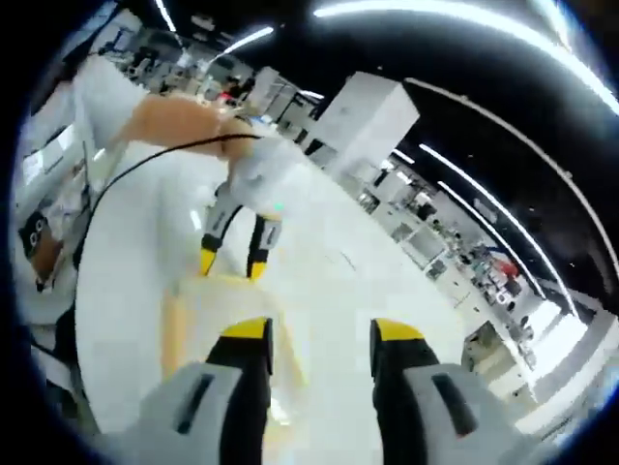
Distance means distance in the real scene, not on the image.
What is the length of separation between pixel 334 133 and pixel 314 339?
11.383 feet

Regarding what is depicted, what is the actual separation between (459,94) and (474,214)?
2.67m

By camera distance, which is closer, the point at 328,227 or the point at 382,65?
the point at 328,227

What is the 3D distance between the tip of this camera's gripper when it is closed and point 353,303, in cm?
32.9

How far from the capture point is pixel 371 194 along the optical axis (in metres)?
2.81

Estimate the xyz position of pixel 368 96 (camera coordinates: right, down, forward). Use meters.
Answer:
(0.798, -2.331, 2.823)

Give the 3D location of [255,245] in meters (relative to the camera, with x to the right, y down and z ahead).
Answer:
(-0.089, 0.016, 0.269)

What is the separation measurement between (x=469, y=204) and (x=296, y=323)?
15.333ft

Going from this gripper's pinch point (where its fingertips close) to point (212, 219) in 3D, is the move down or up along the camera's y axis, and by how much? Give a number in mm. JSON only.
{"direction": "up", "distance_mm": 72}

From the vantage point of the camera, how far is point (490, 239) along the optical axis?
3257 millimetres

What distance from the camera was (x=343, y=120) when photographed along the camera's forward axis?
309.7cm

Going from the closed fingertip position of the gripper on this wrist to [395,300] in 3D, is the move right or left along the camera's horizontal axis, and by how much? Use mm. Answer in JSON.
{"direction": "right", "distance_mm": 217}

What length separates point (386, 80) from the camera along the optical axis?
262.4 centimetres

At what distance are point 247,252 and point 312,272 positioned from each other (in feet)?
0.50

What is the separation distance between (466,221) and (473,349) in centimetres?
266.6

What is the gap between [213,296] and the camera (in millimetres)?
237

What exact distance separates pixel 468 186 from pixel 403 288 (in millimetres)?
4272

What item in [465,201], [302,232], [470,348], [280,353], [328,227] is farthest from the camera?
[465,201]

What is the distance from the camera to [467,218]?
3582mm

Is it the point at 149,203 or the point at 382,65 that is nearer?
the point at 149,203

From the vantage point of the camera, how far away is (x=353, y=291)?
478mm

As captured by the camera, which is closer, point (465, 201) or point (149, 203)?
point (149, 203)

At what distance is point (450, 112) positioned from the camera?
2297mm

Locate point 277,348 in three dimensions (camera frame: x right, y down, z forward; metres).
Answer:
(-0.058, 0.151, 0.234)

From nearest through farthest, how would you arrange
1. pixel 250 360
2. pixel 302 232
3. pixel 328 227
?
1. pixel 250 360
2. pixel 302 232
3. pixel 328 227

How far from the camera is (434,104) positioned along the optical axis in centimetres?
242.0

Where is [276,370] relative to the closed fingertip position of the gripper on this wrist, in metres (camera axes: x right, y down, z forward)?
(-0.066, 0.113, 0.077)
